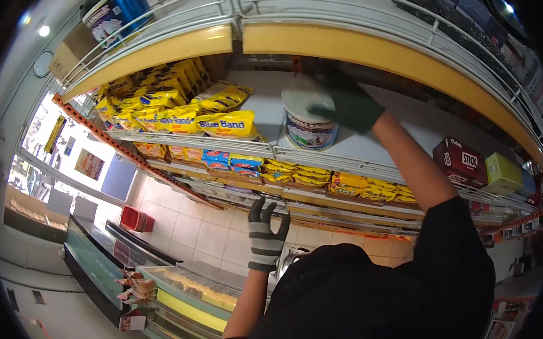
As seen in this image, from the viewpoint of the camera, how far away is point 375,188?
2.122ft

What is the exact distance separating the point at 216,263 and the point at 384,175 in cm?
208.7

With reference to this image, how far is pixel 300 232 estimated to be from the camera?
1.997 m

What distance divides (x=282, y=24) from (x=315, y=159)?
37.7 cm

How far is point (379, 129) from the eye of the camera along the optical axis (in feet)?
1.022

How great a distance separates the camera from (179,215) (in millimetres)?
2300

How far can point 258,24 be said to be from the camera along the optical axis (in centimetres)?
17.7

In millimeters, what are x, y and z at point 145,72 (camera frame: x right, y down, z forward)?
(-541, -426, 604)

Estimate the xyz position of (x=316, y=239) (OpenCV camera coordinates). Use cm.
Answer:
(50.0, 77.8, 196.3)

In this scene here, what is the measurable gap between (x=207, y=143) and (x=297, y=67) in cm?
43.4

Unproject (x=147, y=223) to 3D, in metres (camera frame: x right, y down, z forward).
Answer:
(-1.718, 0.741, 2.149)

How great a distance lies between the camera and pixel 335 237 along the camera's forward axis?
1.947 m

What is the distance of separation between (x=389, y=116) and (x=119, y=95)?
99.3cm

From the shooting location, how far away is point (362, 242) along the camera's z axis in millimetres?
1861

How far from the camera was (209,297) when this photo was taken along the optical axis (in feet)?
3.898

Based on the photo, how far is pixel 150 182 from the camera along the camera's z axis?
2599 millimetres
